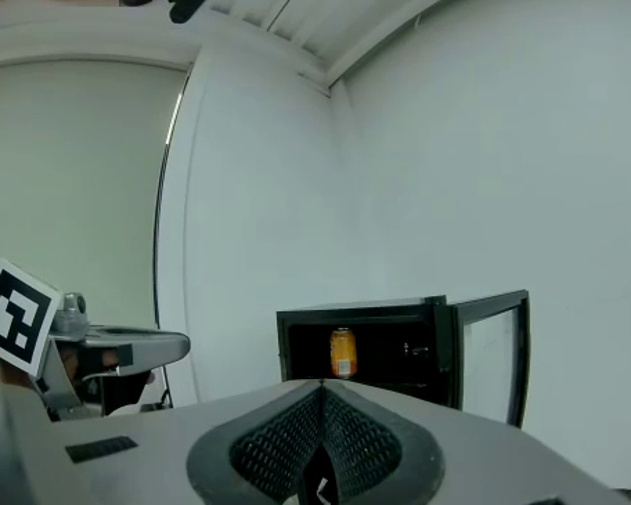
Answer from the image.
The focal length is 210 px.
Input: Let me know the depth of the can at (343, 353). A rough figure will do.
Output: 48 cm.
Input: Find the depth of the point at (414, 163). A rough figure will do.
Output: Roughly 109 cm from the viewpoint.
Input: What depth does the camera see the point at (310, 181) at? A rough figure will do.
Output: 123 cm, roughly.
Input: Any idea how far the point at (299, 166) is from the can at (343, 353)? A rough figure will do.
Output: roughly 106 cm
